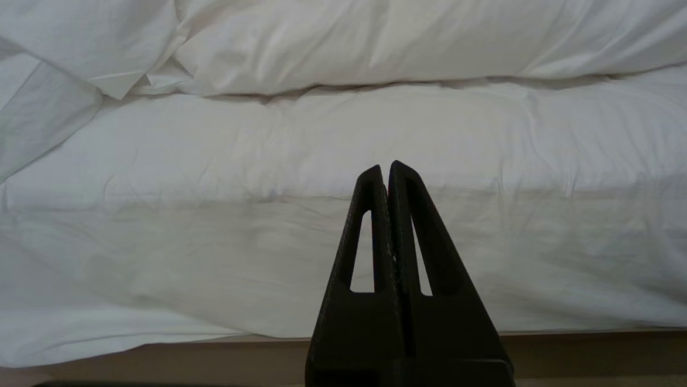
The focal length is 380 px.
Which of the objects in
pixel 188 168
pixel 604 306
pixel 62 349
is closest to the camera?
pixel 188 168

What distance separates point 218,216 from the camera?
0.420 m

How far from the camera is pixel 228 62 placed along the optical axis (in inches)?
16.89

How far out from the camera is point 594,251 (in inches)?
16.44

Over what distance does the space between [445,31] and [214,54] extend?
0.268m

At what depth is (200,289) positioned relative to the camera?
46.8 cm

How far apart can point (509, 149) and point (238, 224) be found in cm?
30.7

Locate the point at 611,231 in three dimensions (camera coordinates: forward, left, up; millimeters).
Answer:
(405, -292, -41)

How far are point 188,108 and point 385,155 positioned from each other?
0.242 meters

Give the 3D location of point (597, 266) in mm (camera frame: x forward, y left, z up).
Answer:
(426, -290, -83)

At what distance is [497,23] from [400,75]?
12.3 cm

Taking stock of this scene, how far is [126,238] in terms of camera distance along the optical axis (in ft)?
1.434

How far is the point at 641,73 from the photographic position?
0.483m

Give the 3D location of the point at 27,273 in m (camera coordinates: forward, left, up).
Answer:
(0.481, 0.393, -0.100)

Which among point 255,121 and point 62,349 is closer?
point 255,121

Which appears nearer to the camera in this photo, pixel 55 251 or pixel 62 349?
pixel 55 251

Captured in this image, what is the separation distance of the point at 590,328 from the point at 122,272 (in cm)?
58.3

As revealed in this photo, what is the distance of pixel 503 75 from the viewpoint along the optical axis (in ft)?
1.542

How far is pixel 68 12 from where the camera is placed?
0.399 m

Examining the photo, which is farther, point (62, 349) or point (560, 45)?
point (62, 349)

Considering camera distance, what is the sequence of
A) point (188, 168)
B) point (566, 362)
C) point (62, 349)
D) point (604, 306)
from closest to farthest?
point (188, 168), point (604, 306), point (62, 349), point (566, 362)

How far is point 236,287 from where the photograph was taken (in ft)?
1.532

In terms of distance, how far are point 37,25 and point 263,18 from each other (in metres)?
0.226
